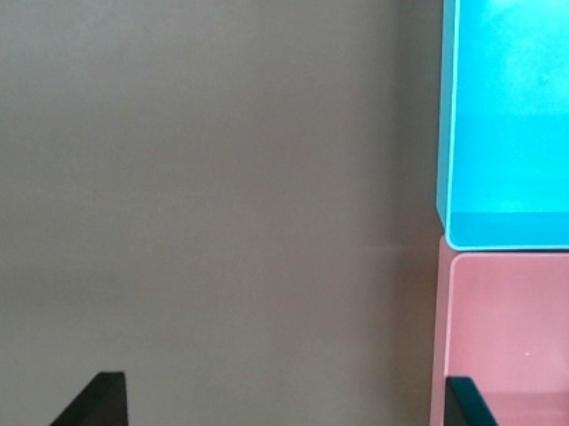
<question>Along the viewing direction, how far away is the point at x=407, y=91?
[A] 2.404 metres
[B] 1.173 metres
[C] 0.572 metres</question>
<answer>C</answer>
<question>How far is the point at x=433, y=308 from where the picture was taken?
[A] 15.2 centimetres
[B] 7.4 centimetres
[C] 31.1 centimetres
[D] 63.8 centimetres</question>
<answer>D</answer>
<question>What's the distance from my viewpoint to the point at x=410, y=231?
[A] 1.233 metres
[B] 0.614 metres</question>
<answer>B</answer>
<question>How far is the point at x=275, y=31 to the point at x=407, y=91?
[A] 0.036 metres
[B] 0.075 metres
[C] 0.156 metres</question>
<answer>C</answer>
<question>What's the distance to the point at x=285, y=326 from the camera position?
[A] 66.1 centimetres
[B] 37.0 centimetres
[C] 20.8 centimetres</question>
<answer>A</answer>
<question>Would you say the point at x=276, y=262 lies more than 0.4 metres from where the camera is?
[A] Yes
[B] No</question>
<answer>A</answer>
